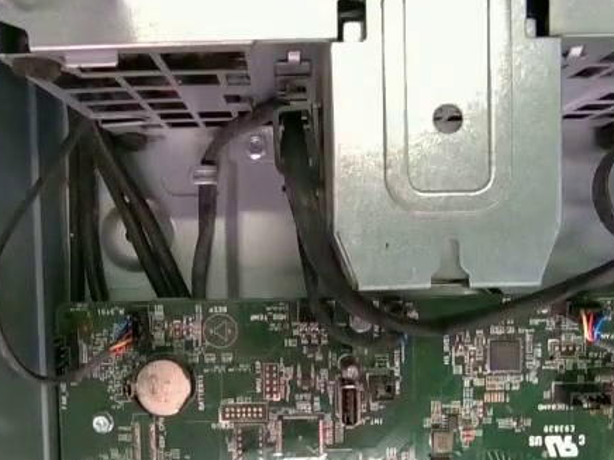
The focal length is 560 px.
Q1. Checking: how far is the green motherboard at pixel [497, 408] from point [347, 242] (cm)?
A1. approx. 12.0 centimeters

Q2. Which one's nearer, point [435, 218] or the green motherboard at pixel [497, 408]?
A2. point [435, 218]

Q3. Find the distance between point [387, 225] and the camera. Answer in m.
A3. approx. 0.119 meters

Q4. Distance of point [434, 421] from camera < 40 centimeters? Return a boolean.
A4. true

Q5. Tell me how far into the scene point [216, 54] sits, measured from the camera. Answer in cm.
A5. approx. 12.9 centimeters

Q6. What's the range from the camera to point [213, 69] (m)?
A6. approx. 0.140 meters

